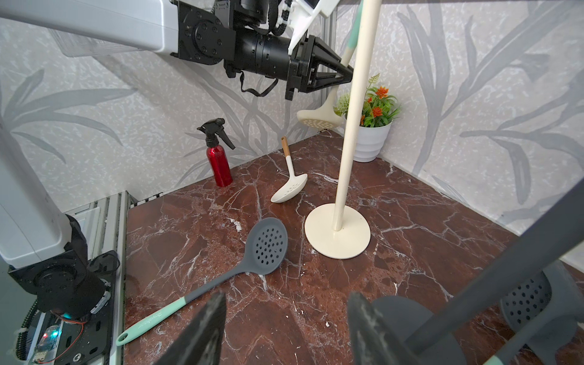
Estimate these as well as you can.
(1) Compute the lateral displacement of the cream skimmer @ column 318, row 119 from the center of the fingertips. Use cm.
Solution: right: 6.5 centimetres
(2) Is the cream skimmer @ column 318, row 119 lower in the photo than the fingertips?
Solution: no
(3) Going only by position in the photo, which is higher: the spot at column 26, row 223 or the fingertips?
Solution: the spot at column 26, row 223
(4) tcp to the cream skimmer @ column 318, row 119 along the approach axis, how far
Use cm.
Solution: roughly 36.8 centimetres
